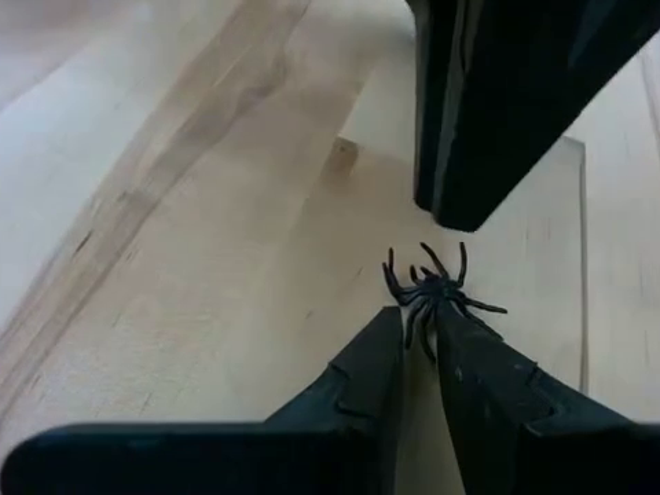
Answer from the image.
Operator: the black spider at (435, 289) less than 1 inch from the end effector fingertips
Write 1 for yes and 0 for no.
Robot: 1
